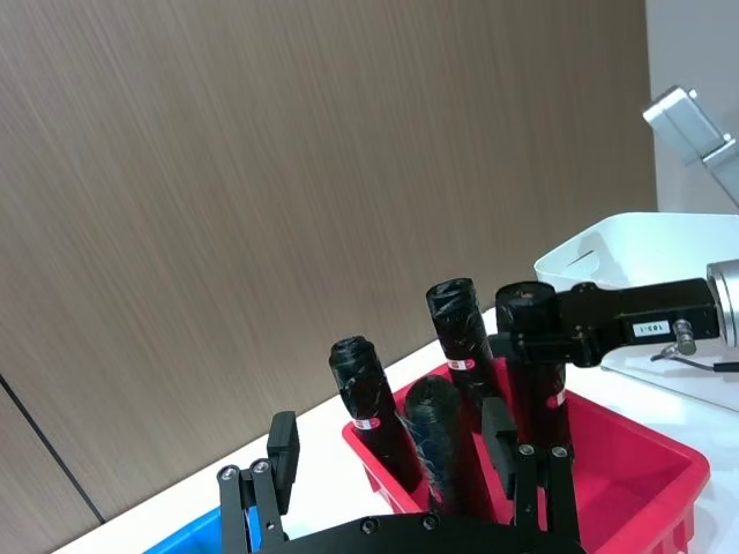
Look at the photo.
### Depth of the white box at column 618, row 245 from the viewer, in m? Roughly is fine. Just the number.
0.61

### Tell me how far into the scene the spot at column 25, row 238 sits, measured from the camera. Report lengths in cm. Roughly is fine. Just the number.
44

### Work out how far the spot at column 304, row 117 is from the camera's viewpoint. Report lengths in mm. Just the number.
535

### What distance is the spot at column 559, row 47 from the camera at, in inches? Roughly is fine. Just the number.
27

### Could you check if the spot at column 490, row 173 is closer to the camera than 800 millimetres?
yep

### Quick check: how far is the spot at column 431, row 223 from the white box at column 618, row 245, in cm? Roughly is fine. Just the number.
25

